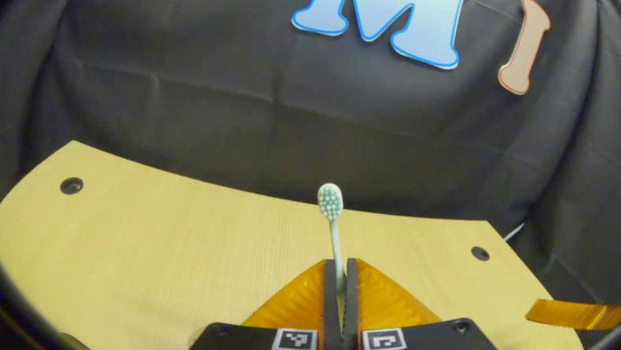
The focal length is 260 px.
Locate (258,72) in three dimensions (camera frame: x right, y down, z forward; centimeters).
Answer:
(-13.3, -27.5, 54.7)

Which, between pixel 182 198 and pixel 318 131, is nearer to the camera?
pixel 182 198

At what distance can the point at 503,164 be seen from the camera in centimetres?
66.9

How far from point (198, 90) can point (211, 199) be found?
31.3cm

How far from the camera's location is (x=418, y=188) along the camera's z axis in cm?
70.2

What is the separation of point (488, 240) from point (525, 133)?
0.44m

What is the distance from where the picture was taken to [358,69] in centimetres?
54.4

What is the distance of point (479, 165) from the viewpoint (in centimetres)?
67.0

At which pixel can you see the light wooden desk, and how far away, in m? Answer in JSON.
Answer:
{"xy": [152, 267], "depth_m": 0.308}

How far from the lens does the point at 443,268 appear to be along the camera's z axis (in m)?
0.45

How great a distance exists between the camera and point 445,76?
21.13 inches

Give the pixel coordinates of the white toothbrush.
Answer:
[335,235]

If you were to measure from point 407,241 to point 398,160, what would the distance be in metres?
0.26

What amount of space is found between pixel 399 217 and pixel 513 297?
38.1cm

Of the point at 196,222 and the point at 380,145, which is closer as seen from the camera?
the point at 196,222

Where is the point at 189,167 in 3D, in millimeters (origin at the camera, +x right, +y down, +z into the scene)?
(-347, -15, 652)

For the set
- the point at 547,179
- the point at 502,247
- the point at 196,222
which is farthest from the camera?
the point at 547,179

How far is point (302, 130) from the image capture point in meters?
0.61

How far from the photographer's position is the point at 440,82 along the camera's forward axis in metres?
0.55
